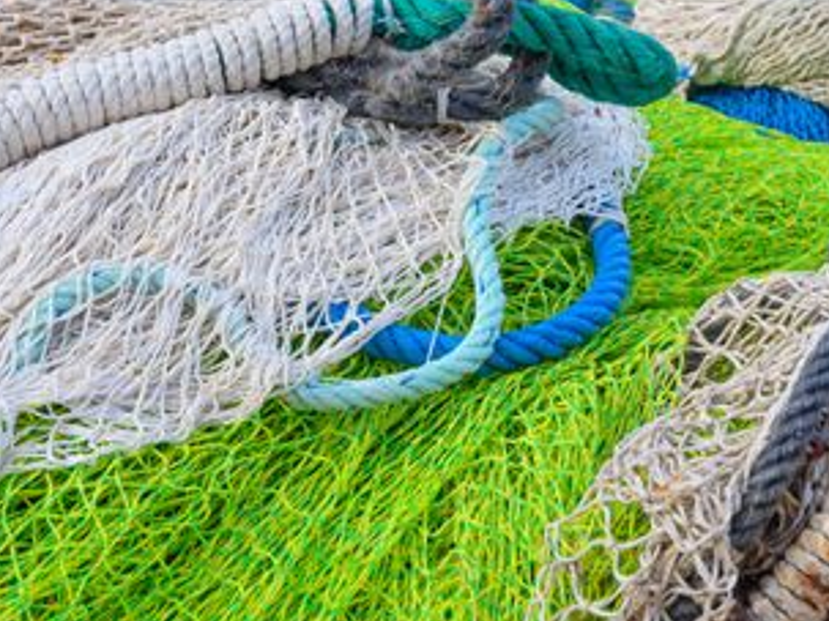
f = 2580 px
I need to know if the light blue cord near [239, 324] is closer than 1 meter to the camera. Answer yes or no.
No.
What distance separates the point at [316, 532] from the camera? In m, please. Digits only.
1.74
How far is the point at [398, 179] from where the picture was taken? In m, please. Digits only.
1.92
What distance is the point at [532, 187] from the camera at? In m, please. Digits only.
1.96
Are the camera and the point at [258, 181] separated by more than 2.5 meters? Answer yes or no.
No.
